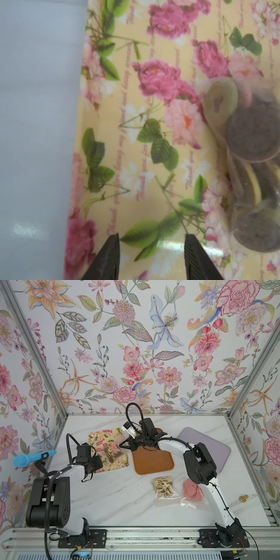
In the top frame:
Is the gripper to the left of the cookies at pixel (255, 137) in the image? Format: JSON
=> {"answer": true}
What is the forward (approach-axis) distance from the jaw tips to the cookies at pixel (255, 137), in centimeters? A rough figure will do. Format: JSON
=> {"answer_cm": 3}
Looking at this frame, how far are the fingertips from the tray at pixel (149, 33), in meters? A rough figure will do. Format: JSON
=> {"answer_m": 0.13}
